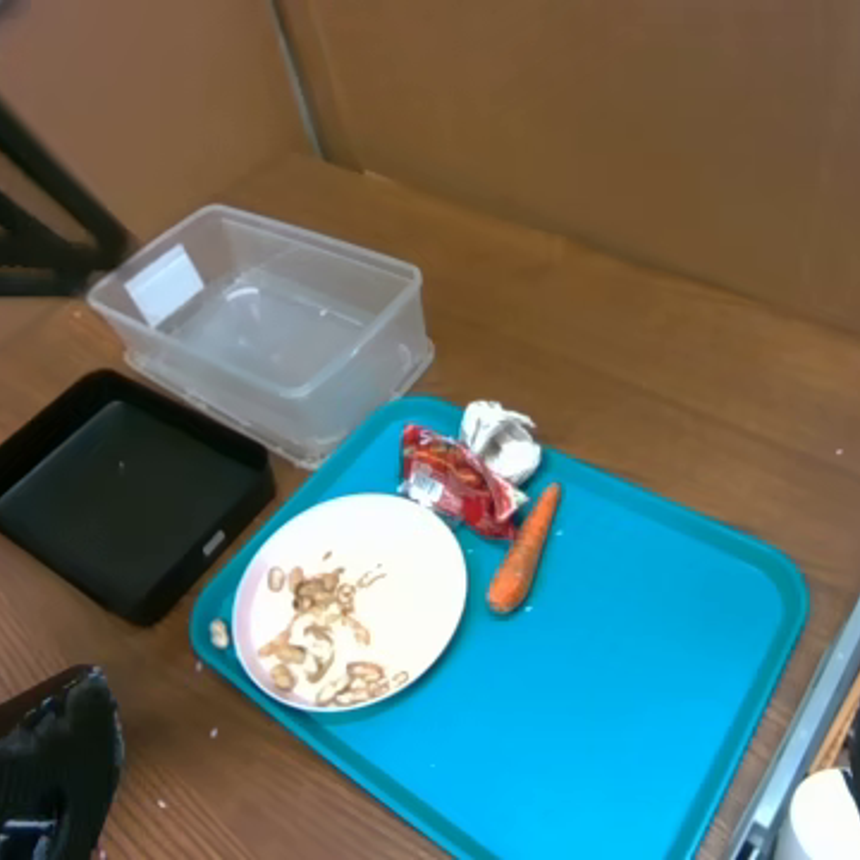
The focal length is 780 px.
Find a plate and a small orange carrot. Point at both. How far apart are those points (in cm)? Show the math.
Plate: at (371, 538), depth ≈ 64.9 cm
Small orange carrot: at (519, 569), depth ≈ 59.1 cm
Offset across the image ≈ 12.2 cm
Depth offset = 64.9 - 59.1 = 5.8 cm
Total distance = sqrt(offset across the image^2 + depth offset^2) = sqrt(12.2^2 + 5.8^2) = 13.5 cm
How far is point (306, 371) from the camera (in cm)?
81.0
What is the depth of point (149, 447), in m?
0.771
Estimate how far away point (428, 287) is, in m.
0.881
